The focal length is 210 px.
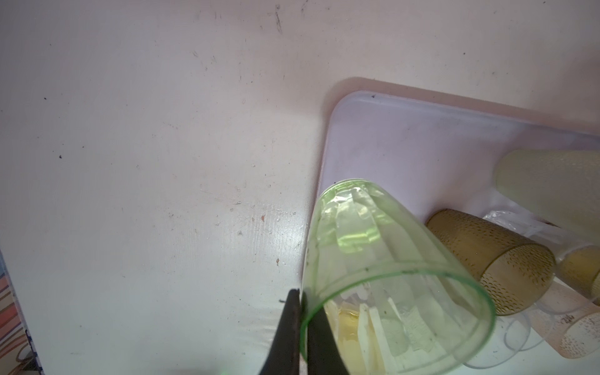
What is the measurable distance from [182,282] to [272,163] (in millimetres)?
195

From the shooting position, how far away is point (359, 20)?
0.21m

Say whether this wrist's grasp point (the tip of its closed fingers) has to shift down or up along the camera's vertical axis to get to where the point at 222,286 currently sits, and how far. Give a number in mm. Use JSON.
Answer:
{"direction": "down", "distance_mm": 79}

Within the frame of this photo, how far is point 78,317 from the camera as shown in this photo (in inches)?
11.10

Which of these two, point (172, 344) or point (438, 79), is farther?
point (172, 344)

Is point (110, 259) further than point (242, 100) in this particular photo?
Yes

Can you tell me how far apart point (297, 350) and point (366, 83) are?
0.754 feet

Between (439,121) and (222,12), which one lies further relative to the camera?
(439,121)

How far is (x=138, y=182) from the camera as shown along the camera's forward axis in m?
0.24

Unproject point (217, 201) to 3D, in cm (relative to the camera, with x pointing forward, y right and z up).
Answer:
(24.9, -10.0, -1.9)

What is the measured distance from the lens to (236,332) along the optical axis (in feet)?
1.02

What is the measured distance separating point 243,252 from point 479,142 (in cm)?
32.0

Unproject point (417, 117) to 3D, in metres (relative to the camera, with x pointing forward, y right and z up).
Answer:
(0.238, 0.132, 0.071)

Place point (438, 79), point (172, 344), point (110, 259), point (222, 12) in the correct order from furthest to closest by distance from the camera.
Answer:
point (172, 344), point (110, 259), point (438, 79), point (222, 12)

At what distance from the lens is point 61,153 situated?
0.726ft

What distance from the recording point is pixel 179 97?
21.4cm

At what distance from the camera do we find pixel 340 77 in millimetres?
221

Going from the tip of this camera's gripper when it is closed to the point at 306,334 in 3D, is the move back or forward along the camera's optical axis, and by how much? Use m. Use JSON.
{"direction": "back", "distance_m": 0.022}

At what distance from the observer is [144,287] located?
10.89 inches

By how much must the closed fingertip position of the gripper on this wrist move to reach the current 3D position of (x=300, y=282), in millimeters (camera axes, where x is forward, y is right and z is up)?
(199, -1, -78)

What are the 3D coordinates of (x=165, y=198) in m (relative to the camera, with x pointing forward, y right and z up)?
(0.244, -0.157, -0.015)

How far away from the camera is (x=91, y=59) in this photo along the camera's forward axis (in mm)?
199

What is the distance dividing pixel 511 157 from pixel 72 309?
58.9 centimetres

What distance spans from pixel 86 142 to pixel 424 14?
37.1 centimetres

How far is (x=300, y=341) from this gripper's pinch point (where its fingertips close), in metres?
0.02

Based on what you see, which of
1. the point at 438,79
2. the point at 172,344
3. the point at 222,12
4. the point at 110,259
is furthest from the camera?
the point at 172,344

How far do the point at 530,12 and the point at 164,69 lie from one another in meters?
0.38
